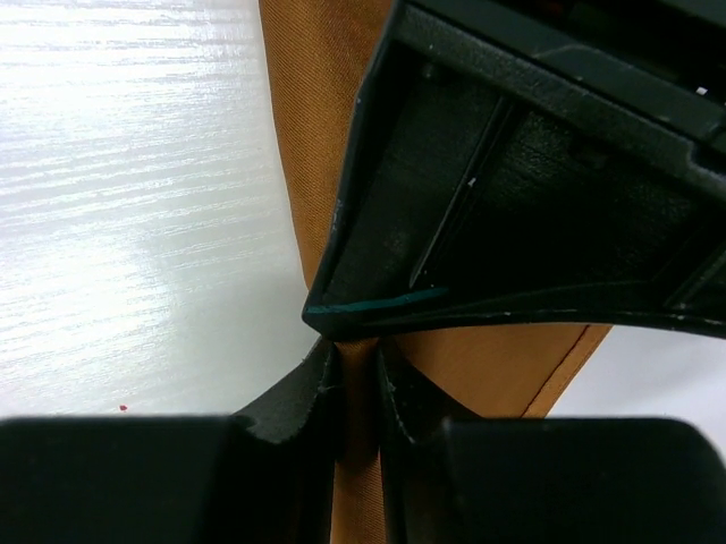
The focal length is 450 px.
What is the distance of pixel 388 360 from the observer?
11.1 cm

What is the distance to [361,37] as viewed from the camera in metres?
0.129

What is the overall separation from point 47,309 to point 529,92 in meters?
0.136

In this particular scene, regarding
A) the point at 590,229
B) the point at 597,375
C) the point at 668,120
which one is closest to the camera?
the point at 668,120

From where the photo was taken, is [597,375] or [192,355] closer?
[192,355]

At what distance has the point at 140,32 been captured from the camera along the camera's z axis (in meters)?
0.121

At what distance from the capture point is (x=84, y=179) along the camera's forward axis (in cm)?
12.3

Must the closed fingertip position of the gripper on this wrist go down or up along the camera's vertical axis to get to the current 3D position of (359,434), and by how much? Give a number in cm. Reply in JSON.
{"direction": "down", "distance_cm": 2.7}

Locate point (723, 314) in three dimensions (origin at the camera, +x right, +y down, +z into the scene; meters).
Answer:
(0.057, 0.007, 0.069)

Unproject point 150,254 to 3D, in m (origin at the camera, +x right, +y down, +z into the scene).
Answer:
(-0.063, -0.006, 0.132)

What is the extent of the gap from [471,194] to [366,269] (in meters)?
0.032

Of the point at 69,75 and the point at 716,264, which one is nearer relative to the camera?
the point at 716,264

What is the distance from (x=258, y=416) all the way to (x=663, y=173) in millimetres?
72

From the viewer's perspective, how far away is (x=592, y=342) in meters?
0.185

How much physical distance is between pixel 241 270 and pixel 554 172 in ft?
0.322

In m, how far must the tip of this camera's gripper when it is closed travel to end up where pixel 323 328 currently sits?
0.032

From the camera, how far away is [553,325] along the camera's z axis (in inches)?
6.97

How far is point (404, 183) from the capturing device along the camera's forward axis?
0.298 feet

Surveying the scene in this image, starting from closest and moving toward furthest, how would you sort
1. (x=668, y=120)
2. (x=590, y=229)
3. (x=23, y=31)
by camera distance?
(x=668, y=120) < (x=590, y=229) < (x=23, y=31)

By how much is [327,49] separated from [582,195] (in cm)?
8.6

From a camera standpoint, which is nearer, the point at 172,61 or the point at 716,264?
the point at 716,264

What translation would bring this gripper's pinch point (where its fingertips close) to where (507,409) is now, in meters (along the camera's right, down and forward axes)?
(0.062, 0.036, 0.033)

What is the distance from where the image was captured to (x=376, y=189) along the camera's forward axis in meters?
0.095

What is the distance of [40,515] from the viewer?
3.0 centimetres

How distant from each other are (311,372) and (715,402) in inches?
9.15

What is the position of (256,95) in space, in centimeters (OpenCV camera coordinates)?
(-3.1, -5.4, 13.3)

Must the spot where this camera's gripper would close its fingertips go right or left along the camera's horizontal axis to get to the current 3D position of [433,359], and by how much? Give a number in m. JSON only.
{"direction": "right", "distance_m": 0.029}
